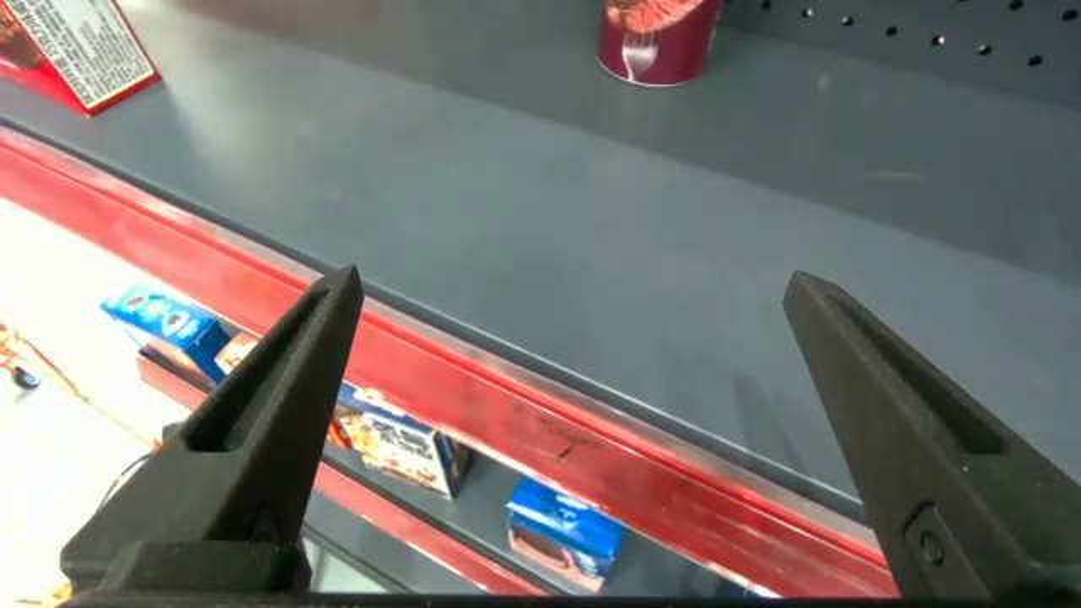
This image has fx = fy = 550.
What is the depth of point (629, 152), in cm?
31.8
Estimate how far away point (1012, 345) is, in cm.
25.7
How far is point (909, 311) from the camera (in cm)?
26.5
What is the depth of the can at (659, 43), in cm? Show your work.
Actual span ~ 6.8 cm
Edges: (600, 43), (710, 43)
Span in the image = 710 - 600 = 110 px
Distance from the camera = focal length * actual span / span in the image = 550 * 6.8 / 110 = 34.0 cm
